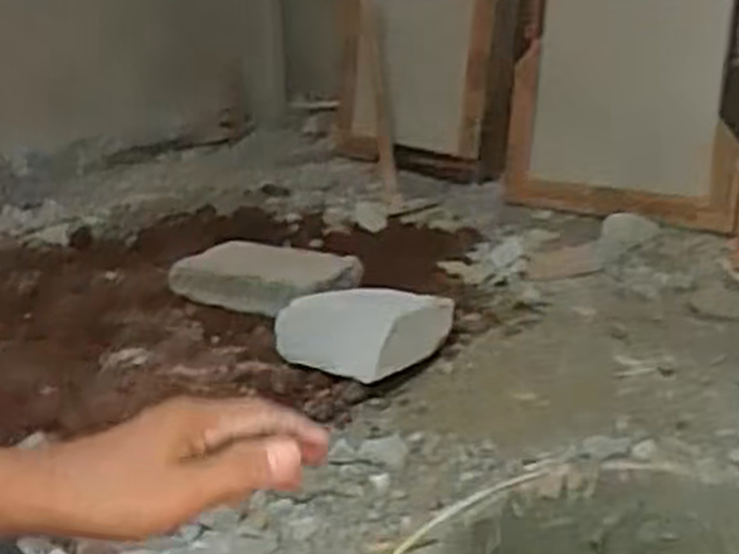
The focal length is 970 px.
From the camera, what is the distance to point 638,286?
6.054 ft

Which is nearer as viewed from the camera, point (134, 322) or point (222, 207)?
point (134, 322)

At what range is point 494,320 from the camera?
5.753 feet

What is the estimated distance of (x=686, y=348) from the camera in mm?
1551

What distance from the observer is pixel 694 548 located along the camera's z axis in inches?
33.11

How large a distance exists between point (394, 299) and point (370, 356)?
0.431 feet

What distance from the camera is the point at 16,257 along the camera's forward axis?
7.640ft

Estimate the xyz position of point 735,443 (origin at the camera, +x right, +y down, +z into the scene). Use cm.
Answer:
(48.0, 21.9, 127.0)

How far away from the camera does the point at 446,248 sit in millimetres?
2146

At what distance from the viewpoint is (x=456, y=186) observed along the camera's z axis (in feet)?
8.685

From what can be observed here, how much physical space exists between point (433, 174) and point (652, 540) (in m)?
1.937

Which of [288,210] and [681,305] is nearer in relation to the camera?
[681,305]

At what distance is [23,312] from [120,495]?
144.5cm

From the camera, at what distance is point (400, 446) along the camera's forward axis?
4.412ft

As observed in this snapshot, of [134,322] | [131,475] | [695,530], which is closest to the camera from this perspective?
[131,475]

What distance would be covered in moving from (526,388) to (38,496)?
112.4cm

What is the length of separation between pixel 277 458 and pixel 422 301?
1.125 meters

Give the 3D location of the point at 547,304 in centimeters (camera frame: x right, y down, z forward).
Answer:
(33.5, 5.2, 184.4)

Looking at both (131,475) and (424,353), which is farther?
(424,353)

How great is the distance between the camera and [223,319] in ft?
5.982

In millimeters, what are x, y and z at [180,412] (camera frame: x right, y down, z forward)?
(-90, 65, 462)

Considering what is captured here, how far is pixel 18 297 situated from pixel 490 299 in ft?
2.977

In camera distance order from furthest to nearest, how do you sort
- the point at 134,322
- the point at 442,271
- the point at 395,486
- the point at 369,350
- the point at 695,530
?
1. the point at 442,271
2. the point at 134,322
3. the point at 369,350
4. the point at 395,486
5. the point at 695,530
